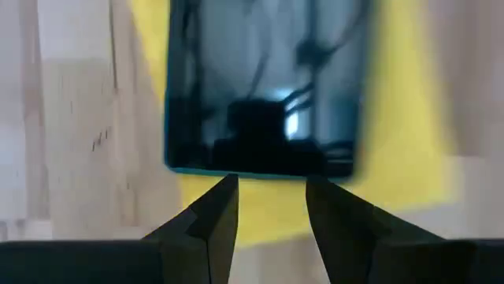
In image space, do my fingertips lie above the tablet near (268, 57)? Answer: no
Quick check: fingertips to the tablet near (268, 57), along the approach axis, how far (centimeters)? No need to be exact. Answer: ~7cm
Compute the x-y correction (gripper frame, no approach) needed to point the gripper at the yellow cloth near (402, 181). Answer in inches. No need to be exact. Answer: right: 3in and down: 1in
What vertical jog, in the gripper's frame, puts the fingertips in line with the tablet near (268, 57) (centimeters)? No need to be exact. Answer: up: 5cm
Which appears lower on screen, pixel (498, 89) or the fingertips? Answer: the fingertips
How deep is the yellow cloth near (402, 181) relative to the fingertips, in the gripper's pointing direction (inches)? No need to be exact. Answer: ~2in
